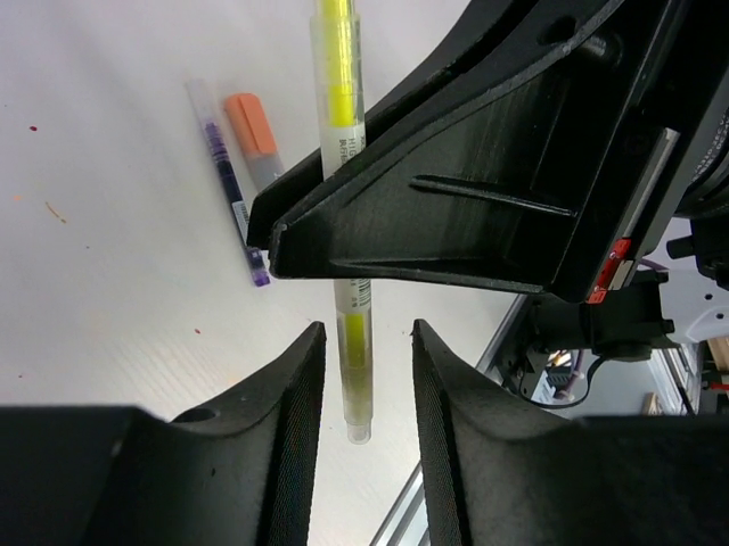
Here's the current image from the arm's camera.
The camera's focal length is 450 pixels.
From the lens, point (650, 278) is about 16.7 inches away.
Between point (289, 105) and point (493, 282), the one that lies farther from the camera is point (289, 105).
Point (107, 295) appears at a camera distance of 9.5 inches.
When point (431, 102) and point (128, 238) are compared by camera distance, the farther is point (128, 238).
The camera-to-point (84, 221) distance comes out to 9.4 inches.
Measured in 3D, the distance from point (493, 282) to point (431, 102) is 2.0 inches.
